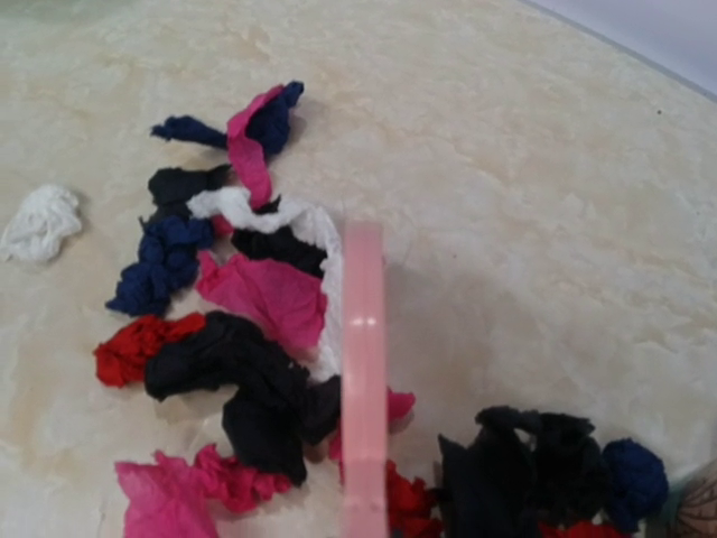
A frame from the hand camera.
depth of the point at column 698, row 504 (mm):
202
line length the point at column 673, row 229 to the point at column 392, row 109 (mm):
204
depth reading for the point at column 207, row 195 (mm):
309
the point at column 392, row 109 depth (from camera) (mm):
381
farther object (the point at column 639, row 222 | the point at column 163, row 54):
point at column 163, row 54
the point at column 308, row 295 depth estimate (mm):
271
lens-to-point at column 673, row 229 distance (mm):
345
